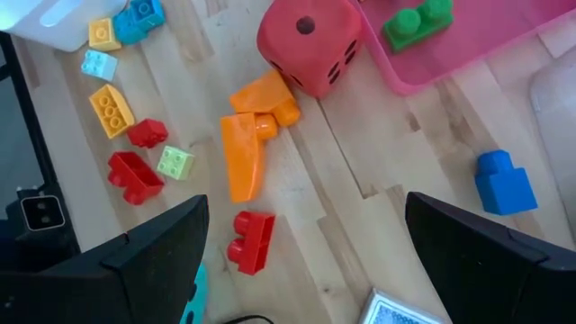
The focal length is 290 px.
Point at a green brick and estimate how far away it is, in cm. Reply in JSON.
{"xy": [176, 160], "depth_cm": 34.3}
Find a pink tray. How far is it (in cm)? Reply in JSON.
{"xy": [492, 22], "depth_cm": 30.5}
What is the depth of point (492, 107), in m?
0.301
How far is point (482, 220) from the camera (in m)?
0.084
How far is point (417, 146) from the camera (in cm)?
31.3
